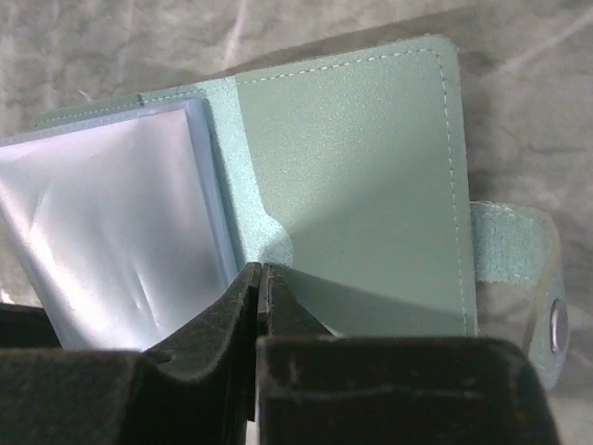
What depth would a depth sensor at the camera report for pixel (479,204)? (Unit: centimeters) 11.6
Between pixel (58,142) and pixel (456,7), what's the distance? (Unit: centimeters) 12.5
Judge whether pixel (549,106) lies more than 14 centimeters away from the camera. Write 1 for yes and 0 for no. 0
